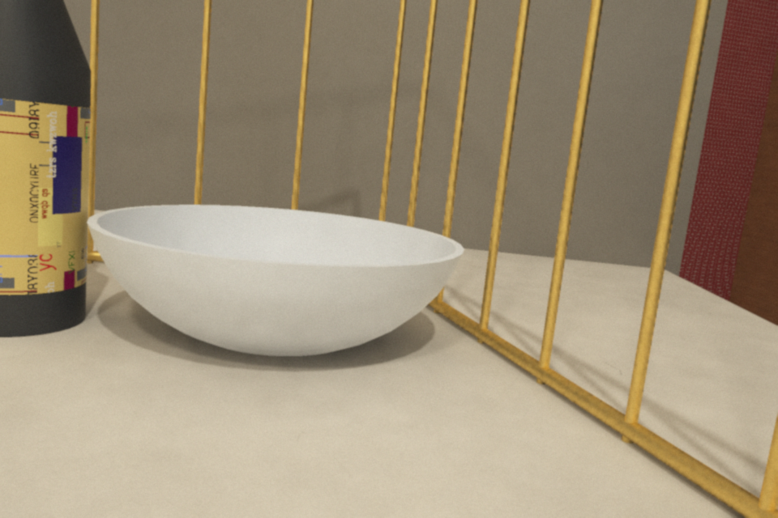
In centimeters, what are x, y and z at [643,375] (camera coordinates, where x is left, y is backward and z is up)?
(-7.2, -19.0, -3.3)

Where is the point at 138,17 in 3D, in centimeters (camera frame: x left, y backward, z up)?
(19.4, -52.0, 18.7)

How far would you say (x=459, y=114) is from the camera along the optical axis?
30.6 cm

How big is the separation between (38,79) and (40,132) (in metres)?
0.02

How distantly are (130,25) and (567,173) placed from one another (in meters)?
0.42

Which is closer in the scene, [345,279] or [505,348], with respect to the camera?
[345,279]

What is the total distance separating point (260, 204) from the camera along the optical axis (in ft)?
1.77

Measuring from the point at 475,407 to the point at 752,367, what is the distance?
5.80 inches

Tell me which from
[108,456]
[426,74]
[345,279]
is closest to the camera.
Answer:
[108,456]

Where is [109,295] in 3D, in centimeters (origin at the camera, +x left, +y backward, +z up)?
(12.2, -29.4, -1.6)

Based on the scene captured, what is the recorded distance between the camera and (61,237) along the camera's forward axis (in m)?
0.23

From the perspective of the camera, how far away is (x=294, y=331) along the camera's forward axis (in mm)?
211

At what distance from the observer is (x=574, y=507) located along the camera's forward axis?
0.508ft

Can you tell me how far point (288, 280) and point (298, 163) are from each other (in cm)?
19.3

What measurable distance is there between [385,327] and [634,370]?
8.2 cm

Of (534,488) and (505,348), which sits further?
(505,348)

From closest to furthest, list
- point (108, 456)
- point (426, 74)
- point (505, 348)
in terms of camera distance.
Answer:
point (108, 456) → point (505, 348) → point (426, 74)

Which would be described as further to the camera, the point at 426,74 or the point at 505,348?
the point at 426,74

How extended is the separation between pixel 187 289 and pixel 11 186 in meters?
0.07

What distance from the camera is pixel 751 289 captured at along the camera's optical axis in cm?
349.2

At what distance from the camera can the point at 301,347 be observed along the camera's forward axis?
0.734 feet

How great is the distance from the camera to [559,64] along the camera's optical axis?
514 millimetres

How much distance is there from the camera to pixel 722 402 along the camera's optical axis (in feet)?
0.78
